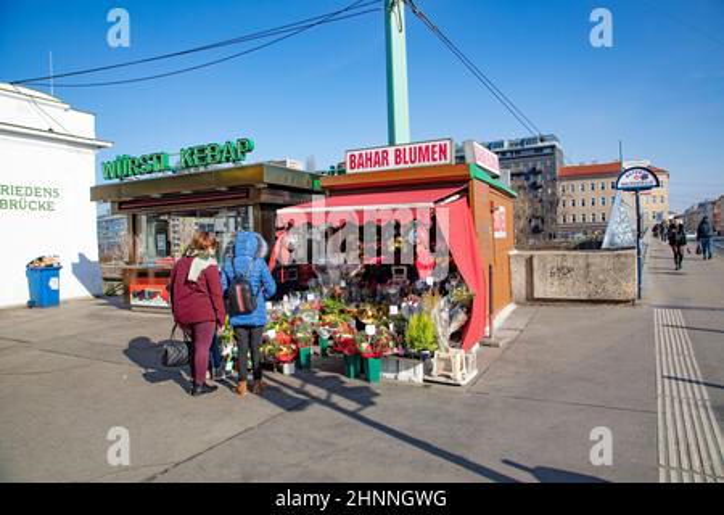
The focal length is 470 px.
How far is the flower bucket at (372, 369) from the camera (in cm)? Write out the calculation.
Endpoints: (372, 356), (372, 383)
Actual size ≈ 32.1 cm
Apparent size = 383 - 356 = 27 px
Depth = focal length * actual size / apparent size = 470 * 32.1 / 27 = 558.8 cm
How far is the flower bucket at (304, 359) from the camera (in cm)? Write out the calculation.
Endpoints: (305, 346), (303, 369)
Actual size ≈ 31.1 cm
Apparent size = sqrt((305 - 303)^2 + (369 - 346)^2) = 23 px
Depth = focal length * actual size / apparent size = 470 * 31.1 / 23 = 635.5 cm
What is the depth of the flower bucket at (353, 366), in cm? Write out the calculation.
Endpoints: (352, 354), (352, 378)
Actual size ≈ 29.7 cm
Apparent size = 378 - 354 = 24 px
Depth = focal length * actual size / apparent size = 470 * 29.7 / 24 = 581.6 cm
